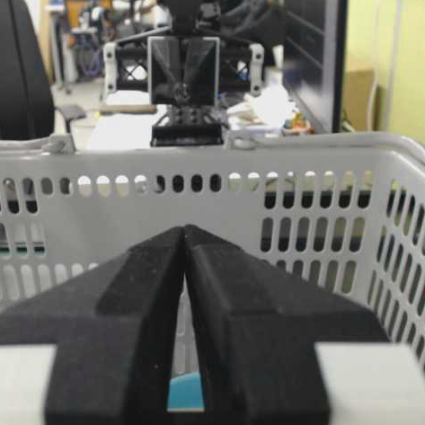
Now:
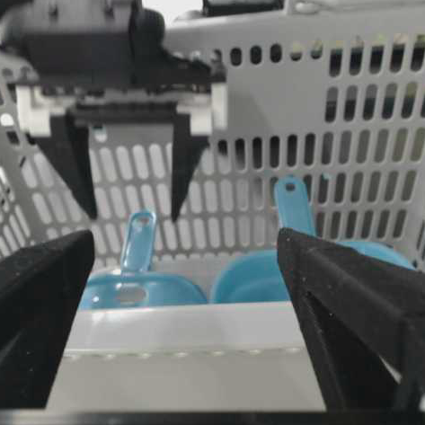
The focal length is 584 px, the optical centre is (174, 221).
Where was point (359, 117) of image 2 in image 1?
[293, 248]
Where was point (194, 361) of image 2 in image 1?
out of view
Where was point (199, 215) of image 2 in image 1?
hidden
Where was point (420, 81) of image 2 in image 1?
[347, 217]
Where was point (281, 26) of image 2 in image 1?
[221, 159]
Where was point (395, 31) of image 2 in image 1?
[325, 170]
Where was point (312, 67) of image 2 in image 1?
[247, 198]
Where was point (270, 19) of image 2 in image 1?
[211, 151]
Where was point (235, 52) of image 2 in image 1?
[178, 179]
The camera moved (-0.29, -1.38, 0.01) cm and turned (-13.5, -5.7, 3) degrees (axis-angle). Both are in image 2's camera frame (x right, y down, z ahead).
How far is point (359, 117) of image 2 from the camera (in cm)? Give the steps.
In image 1: (293, 248)
Lens distortion: small
Corrected for the turn = (293, 248) rotated by (13.5, 5.7, -3) degrees = (356, 100)
Shift in y = 100 - 117 = -17 px
Pixels from centre = 100 - 221 = -121 px
Depth = (focal length * move down - pixels from centre * move ahead) / shift = (584 * (-1.38) - (-121) * 0.01) / (-17) = (-805.92 - (-1.21)) / (-17) = -804.71 / (-17) = 47.3 cm
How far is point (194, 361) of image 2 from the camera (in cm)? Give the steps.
In image 1: out of view, so can't triangulate
Depth by eye ≈ 26.0 cm
